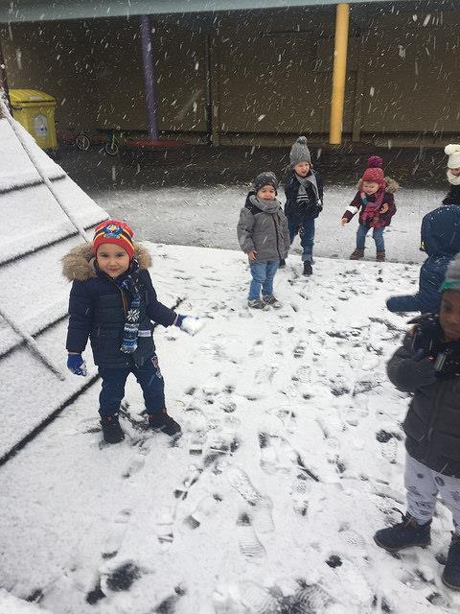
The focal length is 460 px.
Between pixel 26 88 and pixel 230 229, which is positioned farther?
pixel 26 88

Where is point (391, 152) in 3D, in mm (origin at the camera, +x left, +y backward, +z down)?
(-5120, -14430, -4907)

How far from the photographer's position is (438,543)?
212 cm

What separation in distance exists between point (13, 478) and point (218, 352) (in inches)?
67.9

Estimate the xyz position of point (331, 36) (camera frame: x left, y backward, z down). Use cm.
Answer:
(-327, -1473, -873)

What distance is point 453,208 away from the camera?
259 cm

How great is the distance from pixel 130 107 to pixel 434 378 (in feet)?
61.7

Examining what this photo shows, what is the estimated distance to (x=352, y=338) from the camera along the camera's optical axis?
3920 millimetres

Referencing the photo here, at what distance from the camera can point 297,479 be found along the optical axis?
248cm

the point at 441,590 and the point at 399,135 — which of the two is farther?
the point at 399,135

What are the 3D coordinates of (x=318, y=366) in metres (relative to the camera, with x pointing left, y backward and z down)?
(-0.68, -3.51, 0.46)

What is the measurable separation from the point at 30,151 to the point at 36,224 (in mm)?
769

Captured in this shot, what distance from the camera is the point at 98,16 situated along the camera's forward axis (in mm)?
10078

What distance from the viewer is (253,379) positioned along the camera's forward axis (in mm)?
3354

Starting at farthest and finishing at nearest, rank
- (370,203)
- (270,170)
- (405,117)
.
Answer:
(405,117) → (270,170) → (370,203)

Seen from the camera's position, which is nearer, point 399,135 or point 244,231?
point 244,231

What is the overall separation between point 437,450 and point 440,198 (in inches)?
315

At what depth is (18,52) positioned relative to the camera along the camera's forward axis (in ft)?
55.2

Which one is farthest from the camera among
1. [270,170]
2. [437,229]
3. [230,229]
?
[270,170]

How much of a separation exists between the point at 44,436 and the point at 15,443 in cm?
16

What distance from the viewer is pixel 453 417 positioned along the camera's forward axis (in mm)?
1734

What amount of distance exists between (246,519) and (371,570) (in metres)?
0.60

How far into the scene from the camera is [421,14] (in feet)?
43.3
